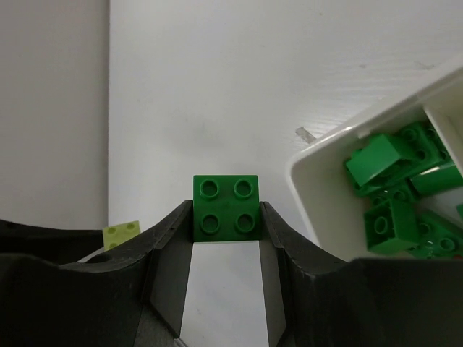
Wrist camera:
<question>Suppose the square dark green lego located at (226, 200) and the green-on-lime lego located at (118, 234) were aligned directly in front of the lens, one behind the other. Which would be hidden, the square dark green lego located at (226, 200) or the green-on-lime lego located at (118, 234)?</question>
<answer>the green-on-lime lego</answer>
<question>With zero at the image's left edge, would a horizontal ruler reading at the green-on-lime lego located at (118, 234) exceed one at the square dark green lego located at (226, 200)?</question>
<answer>no</answer>
<question>Would a person facing the camera see the square dark green lego located at (226, 200) to the right of the green-on-lime lego located at (118, 234)?</question>
<answer>no</answer>
<question>Raising the minimum range of a depth filter until one of the green-on-lime lego located at (118, 234) or the square dark green lego located at (226, 200) is dropped, which goes first?</question>
<answer>the square dark green lego</answer>
